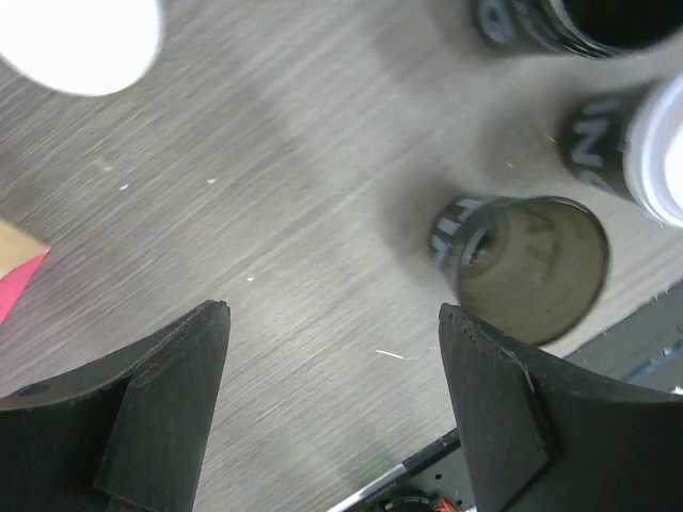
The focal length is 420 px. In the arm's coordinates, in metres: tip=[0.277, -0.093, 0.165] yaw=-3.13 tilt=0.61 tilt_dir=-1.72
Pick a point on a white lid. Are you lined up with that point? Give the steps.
White lid: pixel (653, 152)
Going straight down, the gripper lands at: (310, 225)
Offset right in the picture ≈ 0.167 m
Offset up in the picture ≈ 0.054 m
Picture right, in the arm's axes = (cos(yaw), sin(yaw)) = (cos(-3.13), sin(-3.13)) = (-1.000, -0.012)
Picture up, in the arm's axes = (-sin(yaw), cos(yaw)) = (0.012, -1.000)
Move = offset right * picture right + offset up * picture up = 0.167 * (-1.000, -0.012) + 0.054 * (0.012, -1.000) = (-0.166, -0.056) m
New position = tip + move = (0.277, -0.093) + (-0.166, -0.056) = (0.111, -0.149) m
Distance to move = sqrt((-0.166)^2 + (-0.056)^2) = 0.175 m
Lined up (within 0.02 m)? 0.175 >= 0.02, so no
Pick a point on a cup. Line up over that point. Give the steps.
Cup: pixel (523, 261)
Going straight down, the gripper lands at: (310, 225)
Offset right in the picture ≈ 0.148 m
Offset up in the picture ≈ -0.024 m
Picture right, in the arm's axes = (cos(yaw), sin(yaw)) = (cos(-3.13), sin(-3.13)) = (-1.000, -0.012)
Picture up, in the arm's axes = (-sin(yaw), cos(yaw)) = (0.012, -1.000)
Move = offset right * picture right + offset up * picture up = 0.148 * (-1.000, -0.012) + (-0.024) * (0.012, -1.000) = (-0.148, 0.022) m
New position = tip + move = (0.277, -0.093) + (-0.148, 0.022) = (0.129, -0.071) m
Distance to move = sqrt((-0.148)^2 + 0.022^2) = 0.150 m
Lined up already (within 0.02 m)? 0.150 >= 0.02, so no
